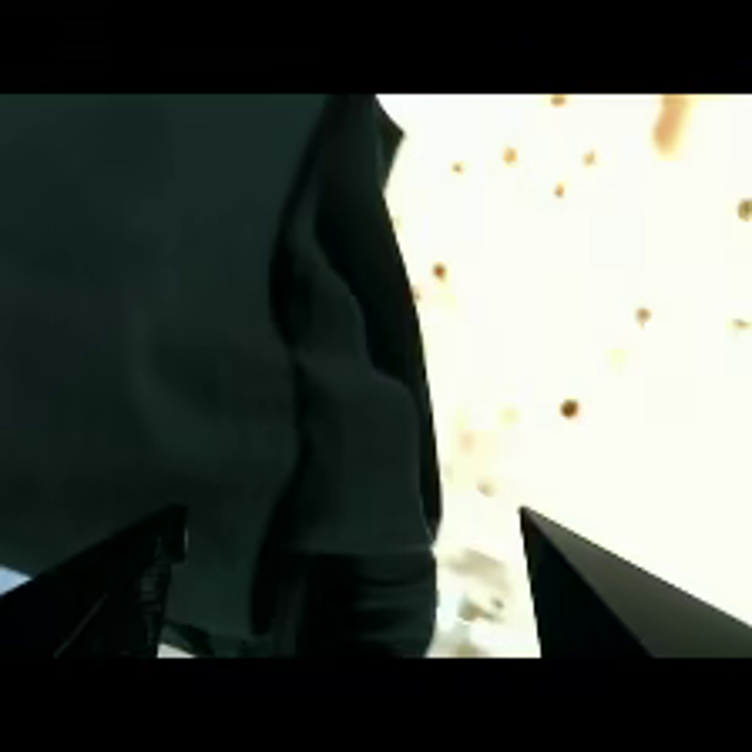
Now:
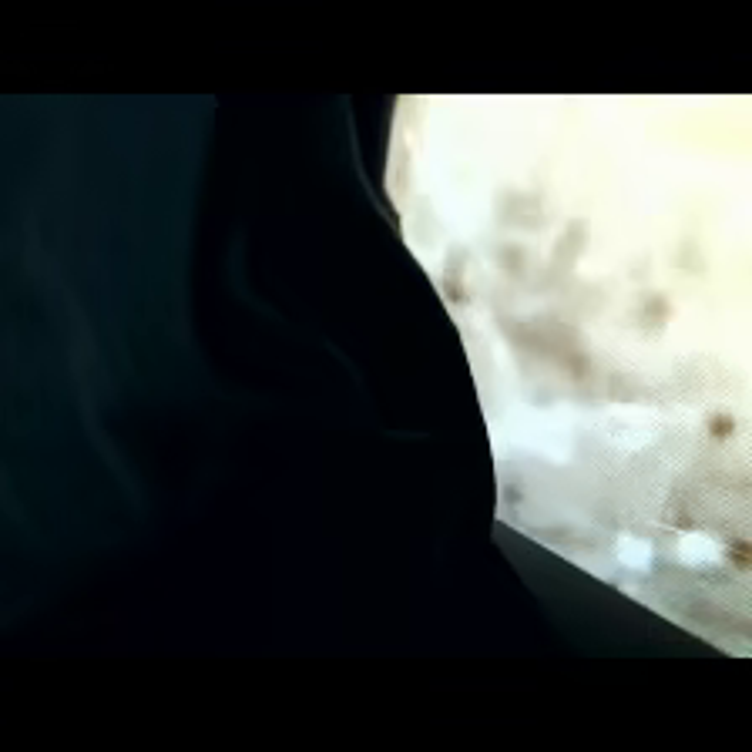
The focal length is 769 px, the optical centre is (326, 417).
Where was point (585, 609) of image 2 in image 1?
on the gripper
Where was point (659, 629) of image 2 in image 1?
on the gripper
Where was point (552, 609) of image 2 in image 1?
on the gripper
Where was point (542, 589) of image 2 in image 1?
on the gripper
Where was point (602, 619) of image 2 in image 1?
on the gripper
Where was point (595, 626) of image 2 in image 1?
on the gripper
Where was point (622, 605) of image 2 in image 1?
on the gripper
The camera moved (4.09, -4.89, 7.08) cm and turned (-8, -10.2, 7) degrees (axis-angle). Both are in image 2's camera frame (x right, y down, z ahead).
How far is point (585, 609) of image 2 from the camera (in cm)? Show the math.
In image 1: it moves with the camera, so can't triangulate
Estimated depth ≈ 11.6 cm
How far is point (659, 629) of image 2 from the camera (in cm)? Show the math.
In image 1: it moves with the camera, so can't triangulate
Estimated depth ≈ 10.8 cm
